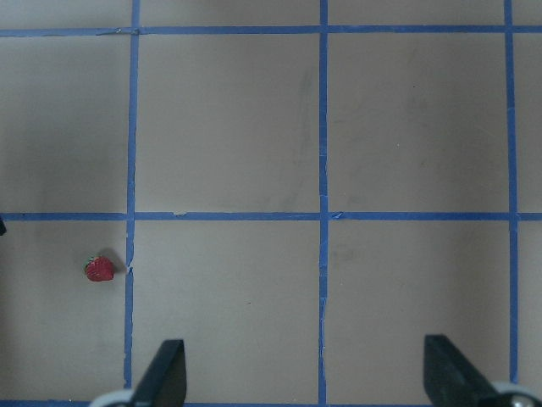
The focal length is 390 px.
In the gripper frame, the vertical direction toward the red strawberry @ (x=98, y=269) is down.
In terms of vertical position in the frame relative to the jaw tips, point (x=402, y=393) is further down.
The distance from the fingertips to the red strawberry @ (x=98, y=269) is 38.0 cm.
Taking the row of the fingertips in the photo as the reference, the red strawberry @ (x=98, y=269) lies above it.
